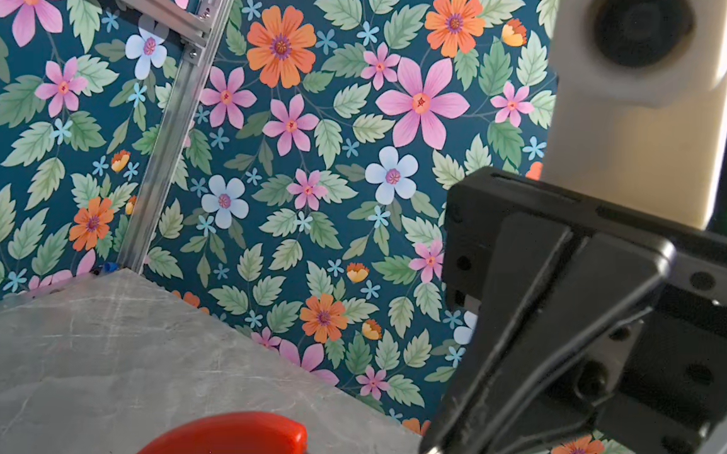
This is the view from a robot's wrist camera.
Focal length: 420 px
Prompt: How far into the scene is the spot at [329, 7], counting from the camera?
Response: Depth: 69.6 cm.

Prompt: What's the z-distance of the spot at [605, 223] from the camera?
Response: Approximately 13.2 cm.

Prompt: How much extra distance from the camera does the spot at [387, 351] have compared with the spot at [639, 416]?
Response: 61.3 cm.

